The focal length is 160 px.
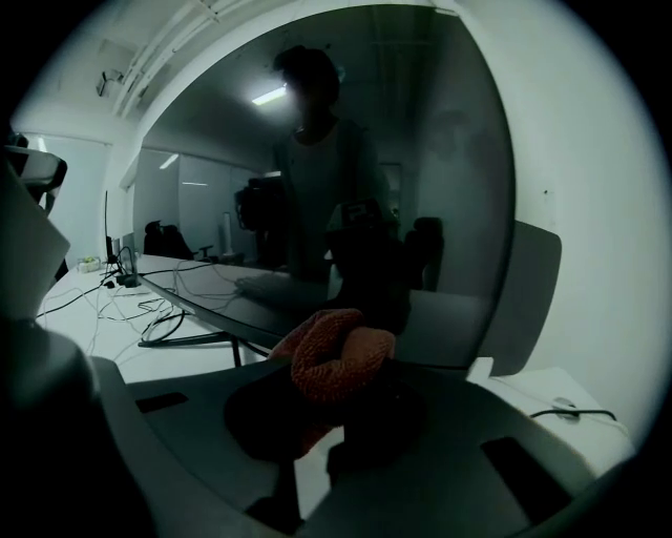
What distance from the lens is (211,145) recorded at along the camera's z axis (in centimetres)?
9.4

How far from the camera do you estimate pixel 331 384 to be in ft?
0.214

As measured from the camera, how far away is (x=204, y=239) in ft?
0.402

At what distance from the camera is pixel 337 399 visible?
0.210ft
